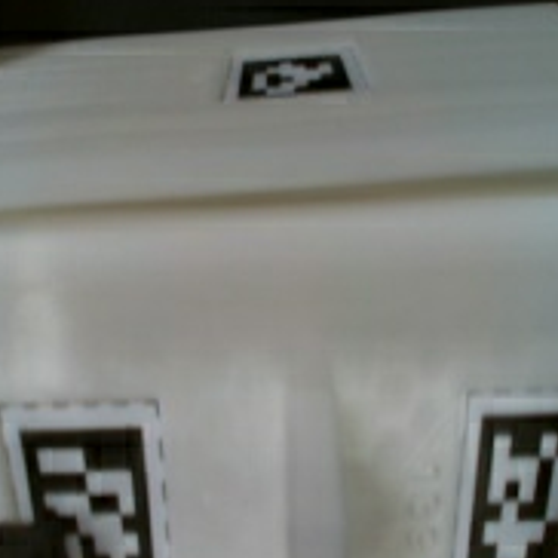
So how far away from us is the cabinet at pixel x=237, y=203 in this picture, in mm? I'd estimate 69 mm.
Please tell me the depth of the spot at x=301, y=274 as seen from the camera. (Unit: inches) Roughly 2.8 in.
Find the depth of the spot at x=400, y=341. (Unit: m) Roughly 0.073 m.
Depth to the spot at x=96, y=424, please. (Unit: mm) It's roughly 77 mm from the lens.
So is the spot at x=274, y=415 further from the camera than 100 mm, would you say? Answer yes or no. no
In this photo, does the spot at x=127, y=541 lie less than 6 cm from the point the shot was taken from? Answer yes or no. no
